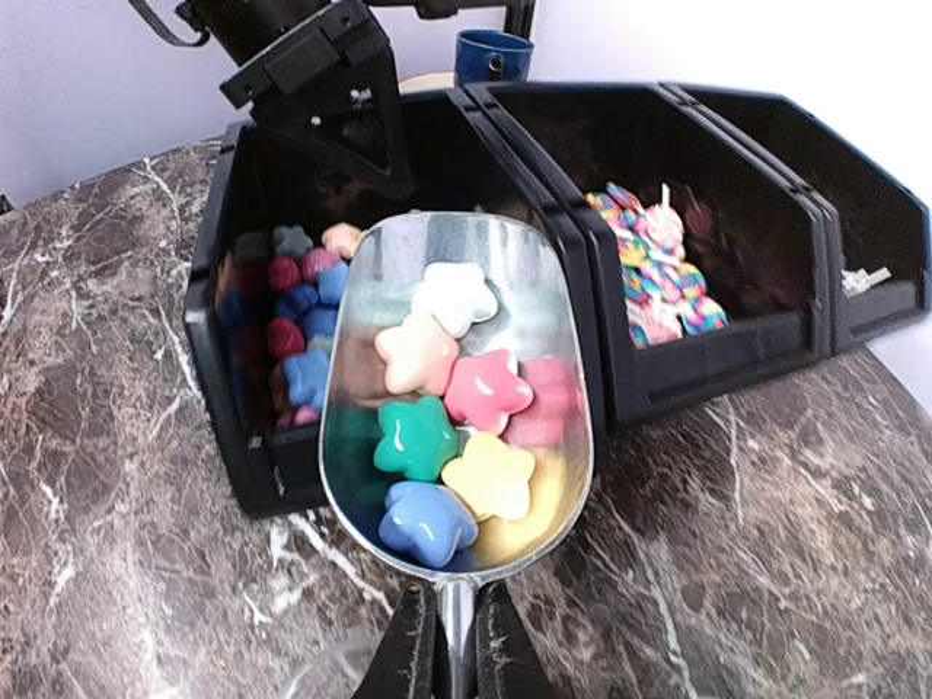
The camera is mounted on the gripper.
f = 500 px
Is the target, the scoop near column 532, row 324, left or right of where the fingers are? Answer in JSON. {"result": "right"}
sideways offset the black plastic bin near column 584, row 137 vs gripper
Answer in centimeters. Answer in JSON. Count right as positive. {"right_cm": 7.4}
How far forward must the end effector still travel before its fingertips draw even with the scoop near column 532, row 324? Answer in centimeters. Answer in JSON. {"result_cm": 6.2}
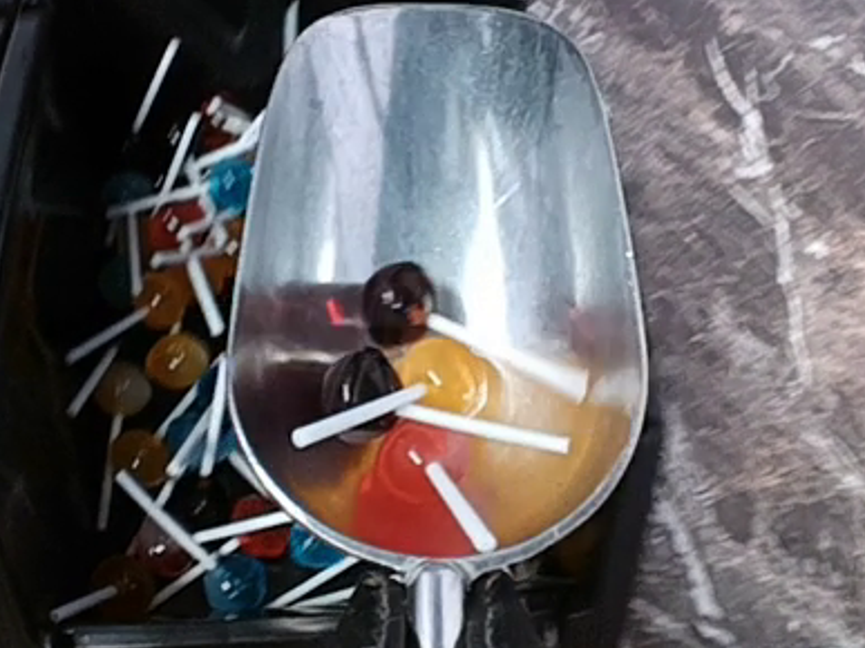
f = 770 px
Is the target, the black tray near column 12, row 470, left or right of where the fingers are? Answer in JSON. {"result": "left"}
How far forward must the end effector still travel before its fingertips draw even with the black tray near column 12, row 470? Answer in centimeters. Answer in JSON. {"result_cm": 2.1}
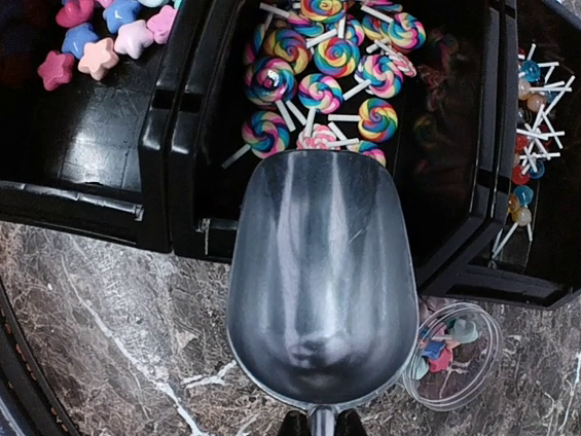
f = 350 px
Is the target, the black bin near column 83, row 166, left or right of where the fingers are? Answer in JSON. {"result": "left"}
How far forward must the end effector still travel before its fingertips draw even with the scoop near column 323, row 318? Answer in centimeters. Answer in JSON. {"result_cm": 2.2}
